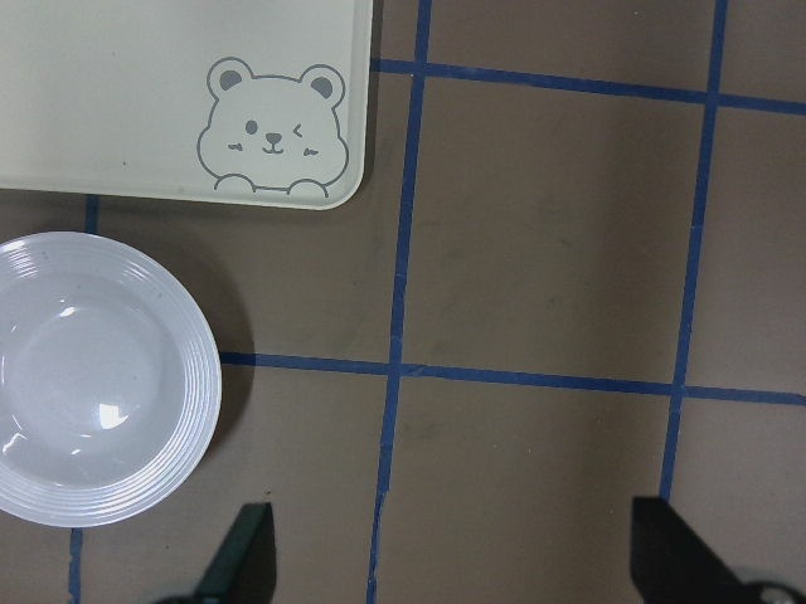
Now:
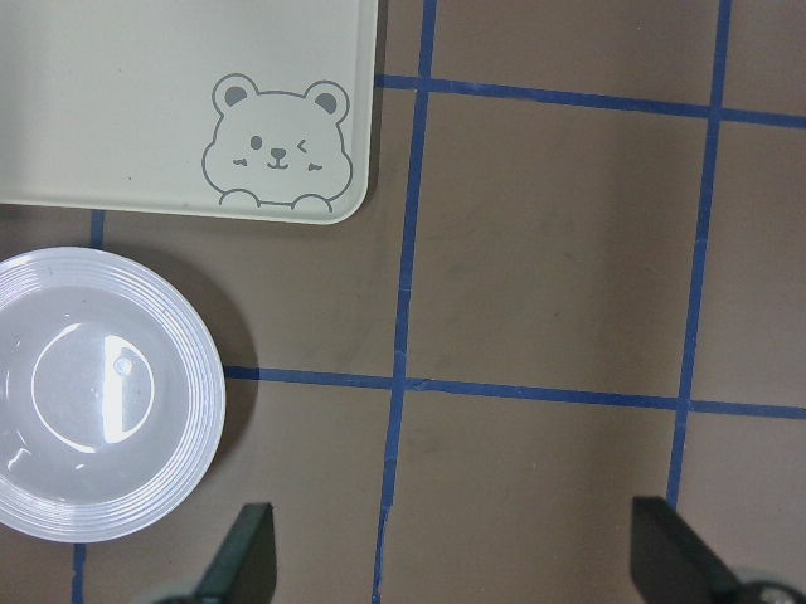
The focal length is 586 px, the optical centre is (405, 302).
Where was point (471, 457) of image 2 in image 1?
[467, 442]
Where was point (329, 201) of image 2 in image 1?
[325, 187]
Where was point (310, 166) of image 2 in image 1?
[306, 151]
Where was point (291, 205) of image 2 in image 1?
[287, 190]
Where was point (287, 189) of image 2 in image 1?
[283, 174]
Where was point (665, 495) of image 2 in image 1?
[660, 481]
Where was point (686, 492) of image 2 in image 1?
[680, 477]
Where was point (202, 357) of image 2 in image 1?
[197, 343]
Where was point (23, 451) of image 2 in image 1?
[18, 435]
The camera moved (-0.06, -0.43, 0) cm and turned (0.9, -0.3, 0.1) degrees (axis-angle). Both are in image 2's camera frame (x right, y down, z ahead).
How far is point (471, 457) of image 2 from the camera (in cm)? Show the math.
Same point in image 1: (467, 442)
Lens distortion: small
With the camera's turn undone = (467, 442) rotated by (-0.9, 0.3, -0.1) degrees = (471, 452)
Shift in y = 452 − 457 = -5 px, too small to triangulate
Estimated depth ≈ 48.4 cm
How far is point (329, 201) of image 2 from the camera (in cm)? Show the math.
Same point in image 1: (325, 187)
Lens distortion: small
With the camera's turn undone = (325, 187) rotated by (-0.9, 0.3, -0.1) degrees = (328, 197)
Shift in y = 197 − 201 = -4 px, too small to triangulate
Estimated depth ≈ 46.2 cm
